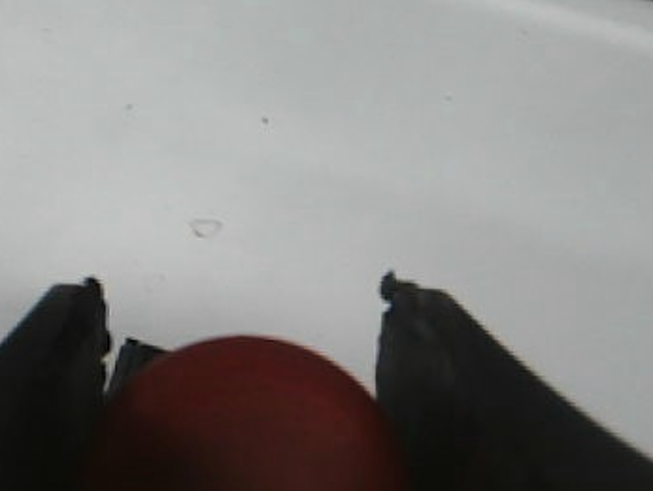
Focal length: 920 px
How far is the surface at (276,218) from me, looking through this camera? Reply in plain English. Answer: I'd estimate 11.4 inches.
The surface at (102,340) and the surface at (240,490): which is further from the camera? Reply in plain English. Answer: It would be the surface at (102,340).
What depth does the camera see the surface at (561,167) at? Reply in plain English. Answer: It's 12.1 inches away.
What's the distance from my viewpoint to the surface at (578,102)? Reply in plain English. Answer: About 12.3 inches from the camera.
Tell me how far into the scene the surface at (395,204) sits, measured from the camera. Reply in plain English. Answer: 11.7 inches from the camera.
